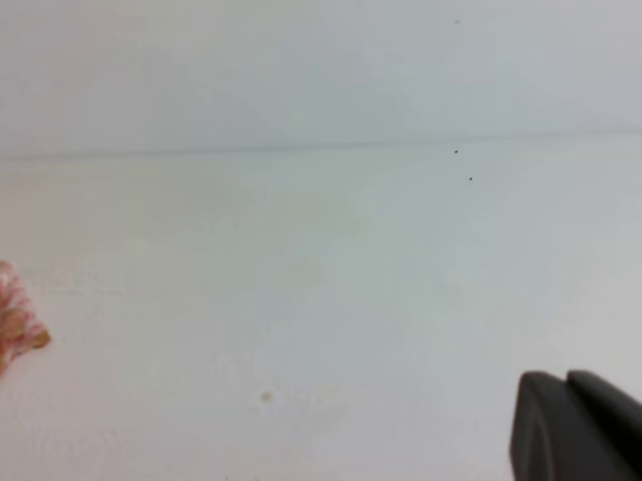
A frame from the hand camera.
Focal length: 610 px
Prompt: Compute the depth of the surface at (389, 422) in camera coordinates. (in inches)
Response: Roughly 14.0 inches.

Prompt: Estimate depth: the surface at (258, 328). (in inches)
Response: It's about 16.3 inches away.

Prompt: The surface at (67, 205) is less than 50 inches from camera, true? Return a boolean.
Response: True

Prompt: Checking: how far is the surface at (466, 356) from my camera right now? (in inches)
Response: The surface at (466, 356) sits about 16.0 inches away.

